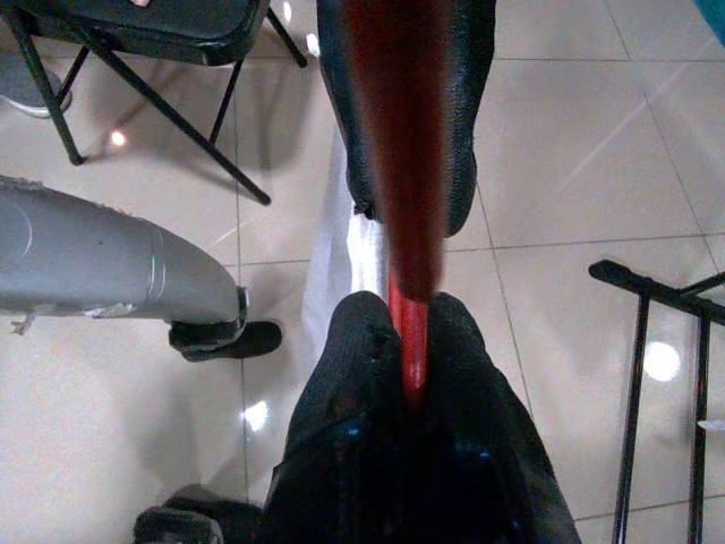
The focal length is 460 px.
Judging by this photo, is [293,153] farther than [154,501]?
Yes

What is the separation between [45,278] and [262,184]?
74.1 cm

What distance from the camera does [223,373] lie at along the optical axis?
0.871 metres

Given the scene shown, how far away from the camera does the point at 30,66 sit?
75.8 centimetres

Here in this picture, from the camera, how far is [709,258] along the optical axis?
1.082m

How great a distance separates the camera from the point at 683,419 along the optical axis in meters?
0.938

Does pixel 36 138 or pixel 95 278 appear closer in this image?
pixel 95 278

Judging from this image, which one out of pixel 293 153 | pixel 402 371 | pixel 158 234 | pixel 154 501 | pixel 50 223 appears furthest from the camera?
pixel 293 153

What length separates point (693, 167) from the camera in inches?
46.46

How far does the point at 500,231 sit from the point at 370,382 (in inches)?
40.64

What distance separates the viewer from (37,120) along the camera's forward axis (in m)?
1.008

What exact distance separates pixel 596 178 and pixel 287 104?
0.785 m

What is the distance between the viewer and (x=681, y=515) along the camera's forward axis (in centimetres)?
87.3

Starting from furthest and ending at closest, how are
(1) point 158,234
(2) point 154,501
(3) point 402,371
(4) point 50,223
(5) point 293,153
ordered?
(5) point 293,153, (2) point 154,501, (1) point 158,234, (4) point 50,223, (3) point 402,371

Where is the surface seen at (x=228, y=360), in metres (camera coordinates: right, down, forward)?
(-0.252, 0.182, 0.884)

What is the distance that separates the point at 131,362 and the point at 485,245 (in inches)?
30.05

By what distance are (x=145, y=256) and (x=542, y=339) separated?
2.676 ft

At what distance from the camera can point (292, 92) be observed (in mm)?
1132

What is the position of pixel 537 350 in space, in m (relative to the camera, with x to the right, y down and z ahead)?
(0.374, 0.175, 0.948)

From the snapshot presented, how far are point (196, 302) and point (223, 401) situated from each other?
1.416ft

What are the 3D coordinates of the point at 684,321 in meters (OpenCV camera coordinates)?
(0.734, 0.122, 1.017)

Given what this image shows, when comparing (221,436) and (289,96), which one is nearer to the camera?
(221,436)

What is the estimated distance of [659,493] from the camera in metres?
0.881
